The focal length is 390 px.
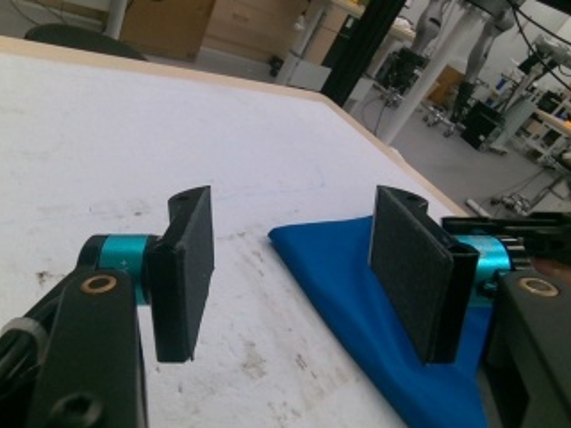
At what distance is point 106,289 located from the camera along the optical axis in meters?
0.067

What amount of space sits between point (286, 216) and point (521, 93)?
179.85 inches

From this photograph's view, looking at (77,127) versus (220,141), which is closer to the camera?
(77,127)

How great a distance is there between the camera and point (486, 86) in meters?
4.034

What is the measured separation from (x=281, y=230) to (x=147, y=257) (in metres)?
0.220

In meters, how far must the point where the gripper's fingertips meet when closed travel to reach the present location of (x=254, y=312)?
0.138

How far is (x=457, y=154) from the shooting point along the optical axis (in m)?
3.841

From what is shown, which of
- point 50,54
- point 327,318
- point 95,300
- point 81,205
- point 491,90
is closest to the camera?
point 95,300

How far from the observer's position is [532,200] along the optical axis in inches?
123.21

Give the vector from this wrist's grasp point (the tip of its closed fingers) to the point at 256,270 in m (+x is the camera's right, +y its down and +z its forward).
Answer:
(-0.023, 0.036, 0.151)

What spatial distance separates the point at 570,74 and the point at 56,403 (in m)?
4.998

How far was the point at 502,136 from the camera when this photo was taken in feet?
13.872

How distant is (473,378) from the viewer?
28.4cm

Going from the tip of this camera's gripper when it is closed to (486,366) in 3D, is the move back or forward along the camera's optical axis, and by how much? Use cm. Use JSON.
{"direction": "back", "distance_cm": 3.5}

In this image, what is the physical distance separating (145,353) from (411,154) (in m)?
3.168

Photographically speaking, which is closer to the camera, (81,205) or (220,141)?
(81,205)

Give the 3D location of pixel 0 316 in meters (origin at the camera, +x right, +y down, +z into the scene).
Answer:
(-0.126, 0.045, 0.162)

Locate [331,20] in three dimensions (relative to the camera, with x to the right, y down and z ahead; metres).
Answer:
(0.293, -1.270, 2.556)

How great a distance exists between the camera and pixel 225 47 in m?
2.716

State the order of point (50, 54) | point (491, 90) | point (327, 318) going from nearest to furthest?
point (327, 318) → point (50, 54) → point (491, 90)

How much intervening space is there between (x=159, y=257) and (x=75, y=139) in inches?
9.69

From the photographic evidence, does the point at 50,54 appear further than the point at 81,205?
Yes

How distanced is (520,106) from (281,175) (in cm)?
452.8

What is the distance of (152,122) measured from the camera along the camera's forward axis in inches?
13.58

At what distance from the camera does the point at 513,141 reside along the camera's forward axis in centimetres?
457.9

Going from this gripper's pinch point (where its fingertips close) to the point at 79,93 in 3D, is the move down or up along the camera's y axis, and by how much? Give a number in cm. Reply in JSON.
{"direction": "up", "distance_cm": 10.7}

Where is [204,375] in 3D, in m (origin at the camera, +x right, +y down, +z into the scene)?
(-0.040, 0.080, 0.189)
